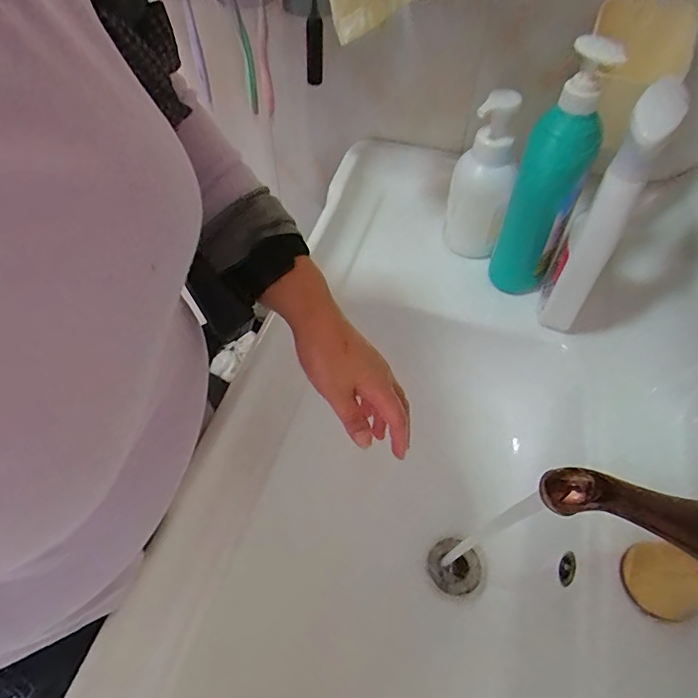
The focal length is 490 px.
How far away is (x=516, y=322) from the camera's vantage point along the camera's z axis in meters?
0.59

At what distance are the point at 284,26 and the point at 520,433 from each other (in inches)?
21.83

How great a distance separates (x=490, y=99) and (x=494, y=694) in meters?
0.58

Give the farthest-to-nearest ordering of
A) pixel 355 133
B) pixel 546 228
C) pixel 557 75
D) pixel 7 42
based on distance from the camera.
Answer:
pixel 355 133 → pixel 546 228 → pixel 557 75 → pixel 7 42

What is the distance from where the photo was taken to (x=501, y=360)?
1.927ft

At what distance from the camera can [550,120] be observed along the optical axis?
502 millimetres

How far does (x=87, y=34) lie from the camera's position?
0.640ft

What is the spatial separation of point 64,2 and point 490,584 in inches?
22.72

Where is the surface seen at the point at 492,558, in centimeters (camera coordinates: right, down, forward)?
(15.7, 23.0, 53.6)

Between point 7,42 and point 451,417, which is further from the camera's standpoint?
point 451,417

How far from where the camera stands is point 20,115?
16.4cm

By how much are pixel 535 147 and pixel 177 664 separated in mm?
611

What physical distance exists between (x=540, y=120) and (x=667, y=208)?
17.7 cm

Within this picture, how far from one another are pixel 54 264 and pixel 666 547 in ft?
1.37

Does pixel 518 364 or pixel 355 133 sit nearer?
pixel 518 364

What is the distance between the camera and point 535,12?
0.56 metres

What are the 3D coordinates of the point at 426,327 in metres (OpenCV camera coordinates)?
(0.104, -0.029, 0.655)

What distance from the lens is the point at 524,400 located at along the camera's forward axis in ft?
1.88

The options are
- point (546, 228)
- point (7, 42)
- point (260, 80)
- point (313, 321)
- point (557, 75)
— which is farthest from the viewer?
point (260, 80)

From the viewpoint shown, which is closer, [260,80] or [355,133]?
[260,80]

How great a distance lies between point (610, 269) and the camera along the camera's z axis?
2.156 ft

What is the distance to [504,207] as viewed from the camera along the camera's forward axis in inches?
22.91

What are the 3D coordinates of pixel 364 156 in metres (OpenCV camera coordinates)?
(0.024, -0.291, 0.736)
